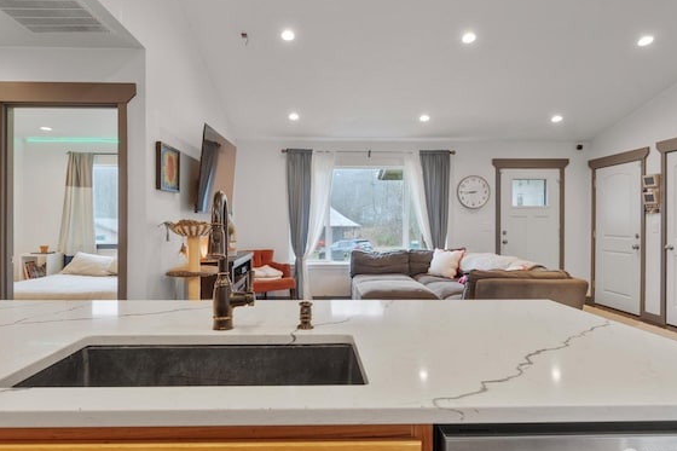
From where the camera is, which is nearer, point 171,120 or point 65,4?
point 65,4

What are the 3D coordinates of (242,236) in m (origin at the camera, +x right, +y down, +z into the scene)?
(-1.37, 0.15, 5.49)

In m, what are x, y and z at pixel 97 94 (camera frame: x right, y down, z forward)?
(-1.57, -0.85, 2.47)

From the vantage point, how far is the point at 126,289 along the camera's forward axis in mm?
2507

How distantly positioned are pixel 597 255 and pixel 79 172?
280 inches

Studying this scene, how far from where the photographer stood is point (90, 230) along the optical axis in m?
5.00

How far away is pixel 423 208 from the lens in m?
5.56

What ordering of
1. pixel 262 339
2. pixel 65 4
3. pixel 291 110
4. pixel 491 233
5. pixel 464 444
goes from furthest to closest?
pixel 491 233 → pixel 291 110 → pixel 65 4 → pixel 262 339 → pixel 464 444

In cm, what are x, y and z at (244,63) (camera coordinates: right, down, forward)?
(-93, -160, 381)

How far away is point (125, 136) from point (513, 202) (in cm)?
500

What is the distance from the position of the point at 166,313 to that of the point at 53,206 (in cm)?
501

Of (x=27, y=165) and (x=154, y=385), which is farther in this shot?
(x=27, y=165)

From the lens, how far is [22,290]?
3.17m

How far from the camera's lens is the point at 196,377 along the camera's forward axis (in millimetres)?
1036

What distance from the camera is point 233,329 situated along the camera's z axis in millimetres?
1075

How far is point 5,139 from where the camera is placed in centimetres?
247

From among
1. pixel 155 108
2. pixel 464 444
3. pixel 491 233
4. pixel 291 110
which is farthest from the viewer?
pixel 491 233

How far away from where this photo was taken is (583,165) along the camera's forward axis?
569cm

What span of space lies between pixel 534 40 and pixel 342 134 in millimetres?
2507

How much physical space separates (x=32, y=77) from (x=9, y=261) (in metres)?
1.21

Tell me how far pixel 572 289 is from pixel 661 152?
107 inches

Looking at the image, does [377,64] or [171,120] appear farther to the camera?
[377,64]

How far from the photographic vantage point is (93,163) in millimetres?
5103
